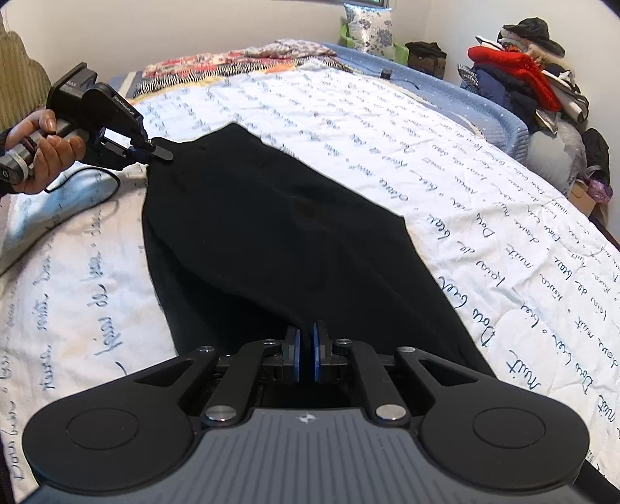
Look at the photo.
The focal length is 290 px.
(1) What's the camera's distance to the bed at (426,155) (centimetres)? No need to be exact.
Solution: Somewhere near 43cm.
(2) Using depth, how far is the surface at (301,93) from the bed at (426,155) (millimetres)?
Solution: Close to 351mm.
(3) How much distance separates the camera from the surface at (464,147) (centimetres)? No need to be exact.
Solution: It's about 48cm away.
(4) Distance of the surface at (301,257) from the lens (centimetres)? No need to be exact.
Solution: Roughly 20cm.
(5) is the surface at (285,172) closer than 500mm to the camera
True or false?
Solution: true
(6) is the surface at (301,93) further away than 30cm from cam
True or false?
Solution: true
